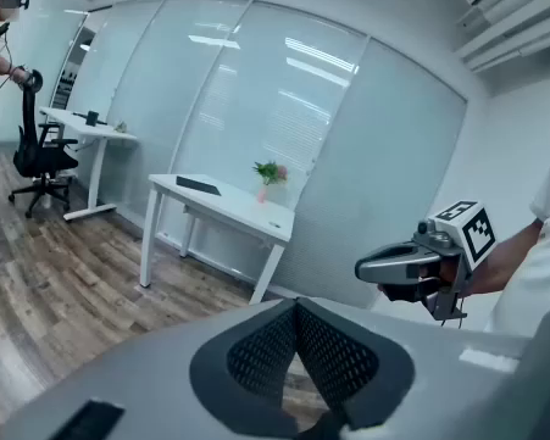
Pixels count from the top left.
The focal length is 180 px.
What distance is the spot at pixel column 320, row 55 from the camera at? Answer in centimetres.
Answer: 116.9 centimetres
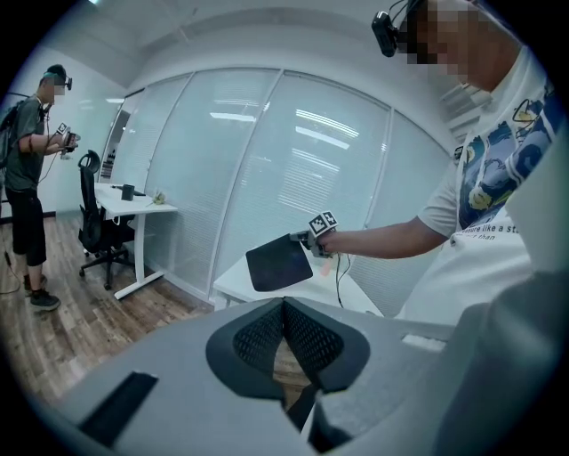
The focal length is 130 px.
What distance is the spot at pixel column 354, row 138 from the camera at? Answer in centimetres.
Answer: 96.3 centimetres
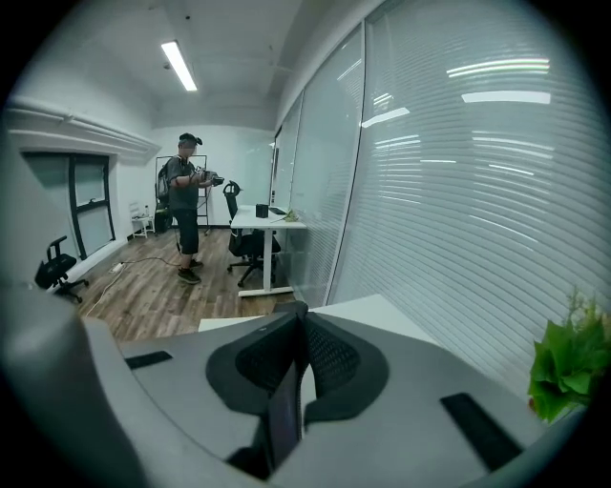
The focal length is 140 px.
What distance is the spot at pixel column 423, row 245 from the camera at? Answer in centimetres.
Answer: 40.4 centimetres
